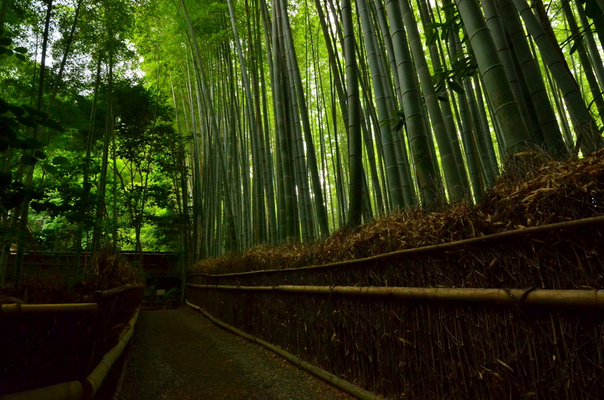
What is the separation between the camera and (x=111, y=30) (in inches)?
206

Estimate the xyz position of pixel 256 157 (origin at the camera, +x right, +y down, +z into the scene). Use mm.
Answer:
(-583, -544, 4700)

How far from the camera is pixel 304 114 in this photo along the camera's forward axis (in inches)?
144

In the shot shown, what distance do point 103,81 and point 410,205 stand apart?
613cm

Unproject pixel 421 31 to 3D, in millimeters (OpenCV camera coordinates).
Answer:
(1982, -2804, 6131)

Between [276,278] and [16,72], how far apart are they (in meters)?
4.63

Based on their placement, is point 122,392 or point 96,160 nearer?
point 122,392

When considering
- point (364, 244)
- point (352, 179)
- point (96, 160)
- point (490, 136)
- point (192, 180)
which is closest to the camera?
point (364, 244)

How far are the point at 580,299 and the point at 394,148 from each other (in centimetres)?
160

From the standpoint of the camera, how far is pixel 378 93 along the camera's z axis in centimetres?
271

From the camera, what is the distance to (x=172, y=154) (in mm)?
9343

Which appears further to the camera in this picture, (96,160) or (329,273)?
(96,160)

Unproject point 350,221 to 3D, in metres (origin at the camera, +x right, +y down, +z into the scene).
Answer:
(0.36, 0.16, 2.75)

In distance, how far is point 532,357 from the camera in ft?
3.94

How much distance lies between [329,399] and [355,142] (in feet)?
5.79

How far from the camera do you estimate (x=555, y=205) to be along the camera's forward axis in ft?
3.82

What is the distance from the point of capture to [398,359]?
1.87 m

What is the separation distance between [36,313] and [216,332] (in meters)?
4.17

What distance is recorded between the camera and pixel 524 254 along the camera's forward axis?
1.25 metres

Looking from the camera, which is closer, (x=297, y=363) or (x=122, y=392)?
(x=122, y=392)

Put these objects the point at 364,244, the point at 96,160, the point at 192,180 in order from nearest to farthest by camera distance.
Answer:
the point at 364,244
the point at 96,160
the point at 192,180

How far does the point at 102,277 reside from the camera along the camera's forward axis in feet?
6.93

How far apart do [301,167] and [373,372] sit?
2270 mm
